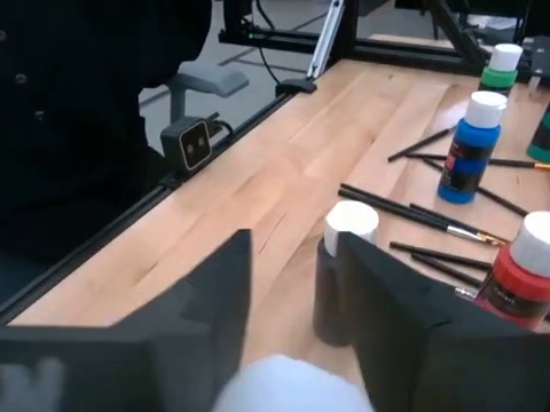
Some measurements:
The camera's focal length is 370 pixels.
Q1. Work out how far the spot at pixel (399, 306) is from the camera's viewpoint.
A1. 2.7 in from the camera.

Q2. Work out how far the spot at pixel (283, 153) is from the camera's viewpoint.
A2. 17.1 in from the camera.

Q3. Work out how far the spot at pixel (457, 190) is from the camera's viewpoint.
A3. 13.7 in from the camera.

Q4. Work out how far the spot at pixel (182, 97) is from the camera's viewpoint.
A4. 33.8 in from the camera.

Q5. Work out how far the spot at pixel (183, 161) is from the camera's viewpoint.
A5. 15.1 in from the camera.

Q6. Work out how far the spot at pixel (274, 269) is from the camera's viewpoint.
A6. 11.7 in from the camera.

